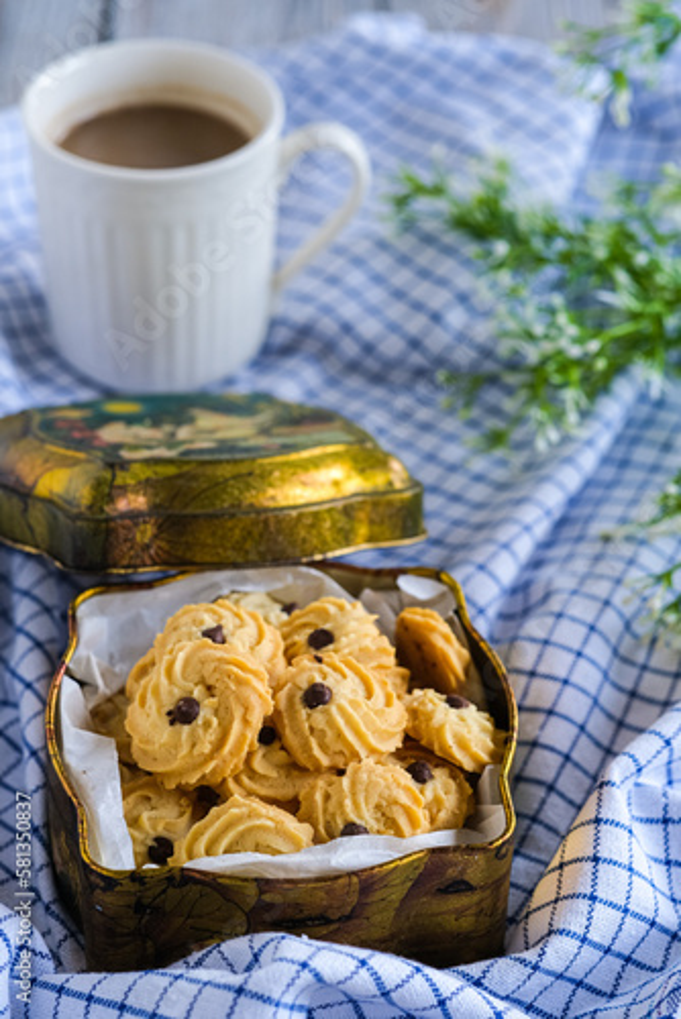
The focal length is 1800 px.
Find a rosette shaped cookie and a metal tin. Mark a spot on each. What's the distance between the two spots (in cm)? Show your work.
Rosette shaped cookie: at (198, 714), depth ≈ 45.5 cm
Metal tin: at (321, 907), depth ≈ 43.2 cm
Gap in the image plane ≈ 5.4 cm
Depth gap = 45.5 − 43.2 = 2.3 cm
Distance = √(gap in the image plane² + depth gap²) = √(5.4² + 2.3²) = 5.9 cm
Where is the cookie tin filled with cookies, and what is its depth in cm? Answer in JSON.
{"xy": [257, 685], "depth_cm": 45.7}
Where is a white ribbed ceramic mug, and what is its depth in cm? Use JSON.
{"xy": [166, 227], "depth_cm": 58.0}
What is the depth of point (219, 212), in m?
0.583
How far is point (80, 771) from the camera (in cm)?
45.5
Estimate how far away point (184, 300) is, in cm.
60.6
